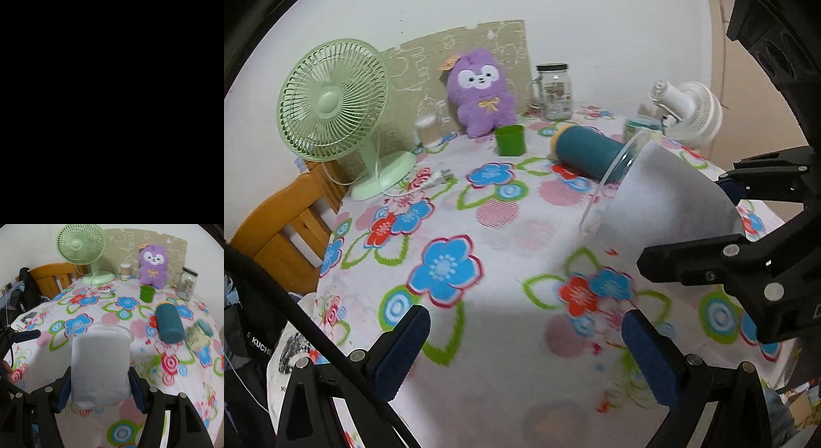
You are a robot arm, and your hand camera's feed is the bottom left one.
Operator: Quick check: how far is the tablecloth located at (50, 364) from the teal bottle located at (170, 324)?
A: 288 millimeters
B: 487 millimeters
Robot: A
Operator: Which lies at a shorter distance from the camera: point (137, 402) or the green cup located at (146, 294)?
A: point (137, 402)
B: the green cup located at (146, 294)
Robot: A
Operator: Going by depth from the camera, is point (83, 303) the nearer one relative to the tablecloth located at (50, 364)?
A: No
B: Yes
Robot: A
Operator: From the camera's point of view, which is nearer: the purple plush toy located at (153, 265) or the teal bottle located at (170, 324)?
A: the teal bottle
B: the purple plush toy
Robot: A
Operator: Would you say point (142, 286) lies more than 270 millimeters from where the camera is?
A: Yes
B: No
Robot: A
